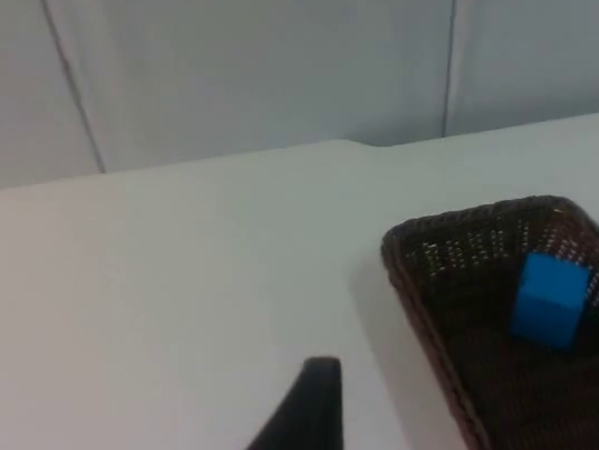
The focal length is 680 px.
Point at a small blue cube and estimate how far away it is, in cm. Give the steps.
Pixel: (549, 307)
Opposite edges: (538, 340), (562, 260)
Size in pixels = sqrt((562 - 538)^2 + (340 - 260)^2) = 84 px
True size: about 6.7 cm
Depth = focal length * true size / size in pixels = 680 * 6.7 / 84 = 54.2 cm
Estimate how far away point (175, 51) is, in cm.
65.8
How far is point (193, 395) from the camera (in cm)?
53.1
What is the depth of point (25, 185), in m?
0.711
